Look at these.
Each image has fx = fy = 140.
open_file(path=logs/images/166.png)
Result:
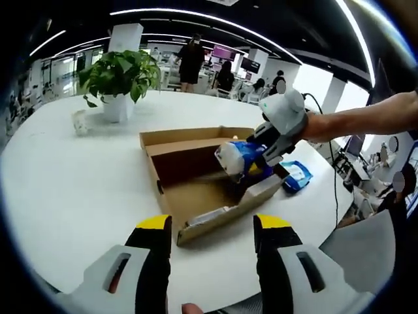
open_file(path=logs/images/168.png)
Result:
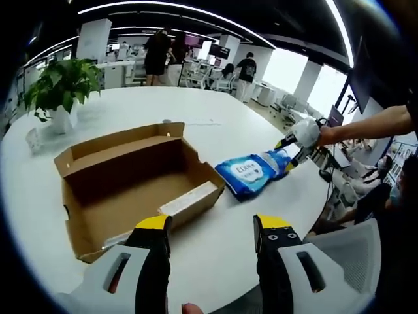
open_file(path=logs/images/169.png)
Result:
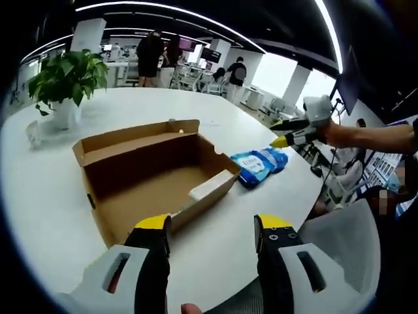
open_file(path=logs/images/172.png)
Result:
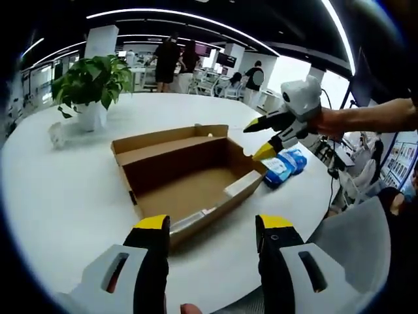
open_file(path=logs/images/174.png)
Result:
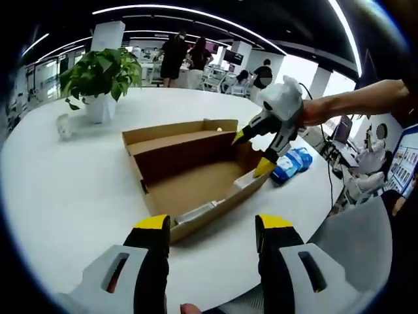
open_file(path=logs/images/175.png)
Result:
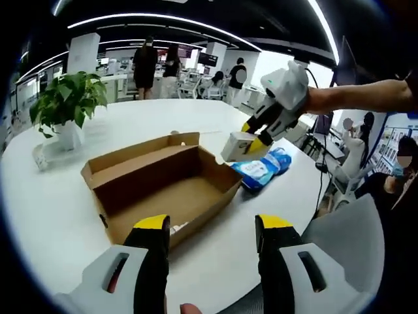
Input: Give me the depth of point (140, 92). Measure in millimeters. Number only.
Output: 2312
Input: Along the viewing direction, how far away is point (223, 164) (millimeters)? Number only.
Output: 334
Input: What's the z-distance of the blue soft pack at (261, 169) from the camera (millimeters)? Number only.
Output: 443
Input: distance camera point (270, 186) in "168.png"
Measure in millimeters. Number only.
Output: 404
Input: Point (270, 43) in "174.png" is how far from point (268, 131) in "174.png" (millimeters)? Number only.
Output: 5901
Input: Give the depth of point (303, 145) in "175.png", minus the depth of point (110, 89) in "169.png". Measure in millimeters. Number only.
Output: 273
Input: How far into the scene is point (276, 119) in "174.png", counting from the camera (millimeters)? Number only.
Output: 271
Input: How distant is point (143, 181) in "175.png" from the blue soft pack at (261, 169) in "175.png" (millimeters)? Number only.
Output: 358
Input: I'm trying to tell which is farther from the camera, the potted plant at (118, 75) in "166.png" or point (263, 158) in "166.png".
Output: potted plant at (118, 75) in "166.png"
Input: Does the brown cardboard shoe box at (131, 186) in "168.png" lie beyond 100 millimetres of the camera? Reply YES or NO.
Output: YES
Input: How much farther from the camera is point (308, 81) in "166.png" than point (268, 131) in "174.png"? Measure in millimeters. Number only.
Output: 3683
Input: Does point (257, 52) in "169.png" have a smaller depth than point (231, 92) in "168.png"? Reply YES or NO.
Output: NO
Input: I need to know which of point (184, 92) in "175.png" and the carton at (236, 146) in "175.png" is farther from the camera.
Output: point (184, 92) in "175.png"
